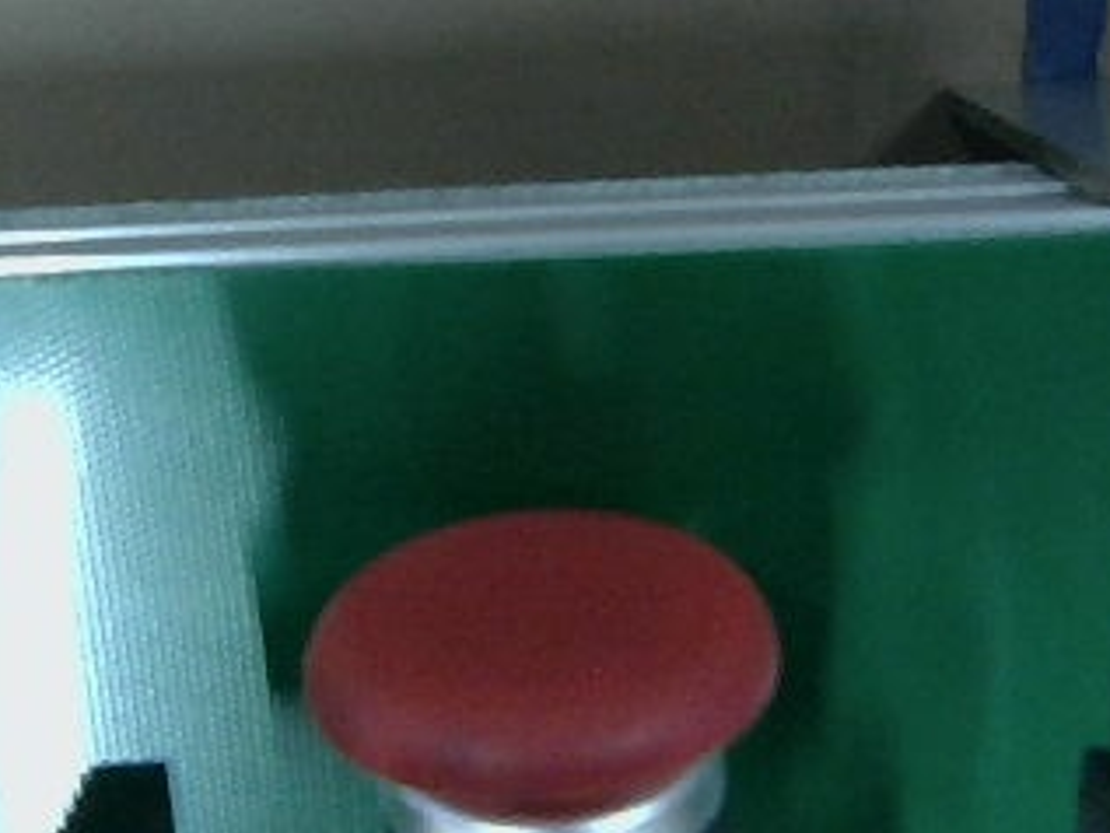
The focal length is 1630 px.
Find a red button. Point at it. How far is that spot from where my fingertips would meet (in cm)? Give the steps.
Where the fingertips would meet: pixel (617, 806), depth ~ 16.0 cm
Red button: pixel (526, 666), depth ~ 13.3 cm
Forward = object depth - fingertip depth = 13.3 - 16.0 = -2.7 cm
Right of the fingertips ~ -0.9 cm
Down from the fingertips ~ -2.1 cm
Distance = sqrt(forward**2 + right**2 + down**2) = sqrt((-2.7)**2 + (-0.9)**2 + (-2.1)**2) = 3.5 cm
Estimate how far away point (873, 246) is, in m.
0.145
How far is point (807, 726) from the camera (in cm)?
15.7
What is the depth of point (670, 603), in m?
0.139
